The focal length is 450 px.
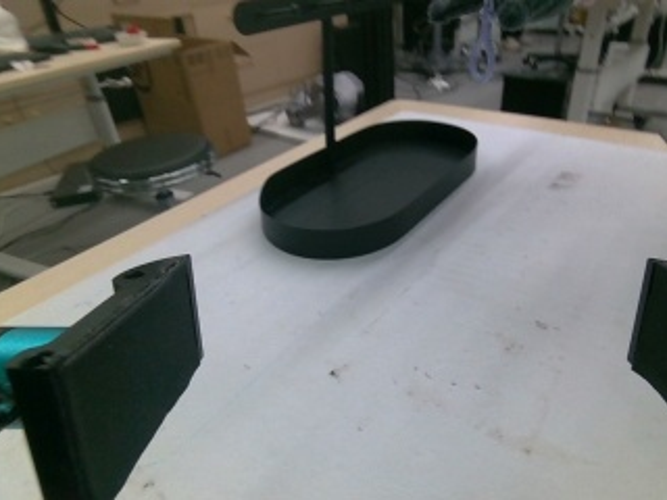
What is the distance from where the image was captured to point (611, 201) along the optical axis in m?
0.433

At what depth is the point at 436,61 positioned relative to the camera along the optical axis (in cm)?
347.2

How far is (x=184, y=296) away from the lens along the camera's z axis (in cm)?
8.9

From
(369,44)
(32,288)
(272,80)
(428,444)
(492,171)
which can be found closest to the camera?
(428,444)

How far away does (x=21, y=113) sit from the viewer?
1822mm

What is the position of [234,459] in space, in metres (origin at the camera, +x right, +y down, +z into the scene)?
(-0.052, 0.112, 0.247)

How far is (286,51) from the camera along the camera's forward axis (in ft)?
9.969

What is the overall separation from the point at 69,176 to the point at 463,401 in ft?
7.947

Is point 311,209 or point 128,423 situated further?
point 311,209

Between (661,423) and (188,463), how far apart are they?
258 mm

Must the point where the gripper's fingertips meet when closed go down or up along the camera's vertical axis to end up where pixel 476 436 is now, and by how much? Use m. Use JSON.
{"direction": "down", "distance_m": 0.094}

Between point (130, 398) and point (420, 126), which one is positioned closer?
point (130, 398)

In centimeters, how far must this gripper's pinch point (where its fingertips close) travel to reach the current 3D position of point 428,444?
16.3

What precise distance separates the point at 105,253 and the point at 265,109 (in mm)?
2640

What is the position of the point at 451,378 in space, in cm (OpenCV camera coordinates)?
(7.3, 7.9, 27.4)

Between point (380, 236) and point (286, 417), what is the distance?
0.179 m

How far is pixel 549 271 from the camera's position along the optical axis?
0.350m

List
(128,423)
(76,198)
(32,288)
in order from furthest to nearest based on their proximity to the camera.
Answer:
(76,198), (32,288), (128,423)

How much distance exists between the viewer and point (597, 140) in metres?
0.563

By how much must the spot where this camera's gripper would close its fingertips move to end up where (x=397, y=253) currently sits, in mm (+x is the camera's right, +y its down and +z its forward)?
(37, -5, 280)

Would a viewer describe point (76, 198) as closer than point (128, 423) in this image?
No

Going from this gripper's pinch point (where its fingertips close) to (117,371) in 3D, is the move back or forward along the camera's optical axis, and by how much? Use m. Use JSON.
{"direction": "back", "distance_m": 0.046}

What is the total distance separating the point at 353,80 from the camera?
7.835 feet

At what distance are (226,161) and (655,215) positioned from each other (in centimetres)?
218.3

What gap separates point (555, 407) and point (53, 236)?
2028 mm

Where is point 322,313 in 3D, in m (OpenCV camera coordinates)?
(-0.008, 0.047, 0.337)

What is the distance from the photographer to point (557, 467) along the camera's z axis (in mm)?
220
